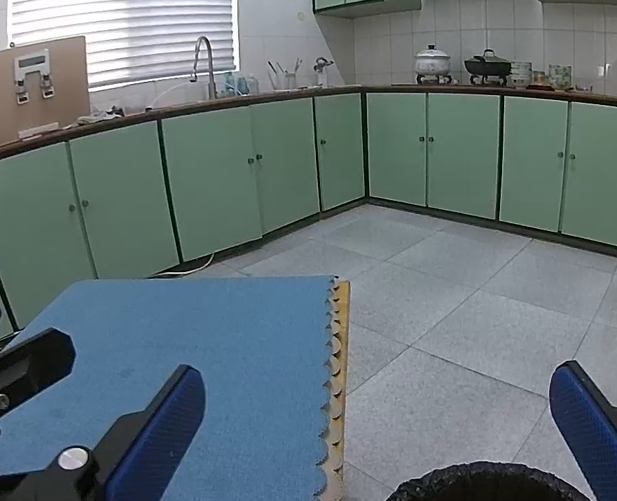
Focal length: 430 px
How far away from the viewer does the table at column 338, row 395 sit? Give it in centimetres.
44.5

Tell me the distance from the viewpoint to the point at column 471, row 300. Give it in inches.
62.0

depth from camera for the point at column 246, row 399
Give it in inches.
17.9

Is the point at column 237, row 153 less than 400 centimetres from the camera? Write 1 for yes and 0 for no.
1

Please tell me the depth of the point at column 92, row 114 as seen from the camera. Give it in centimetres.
174.3

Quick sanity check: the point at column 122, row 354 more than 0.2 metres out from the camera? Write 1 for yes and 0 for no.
1

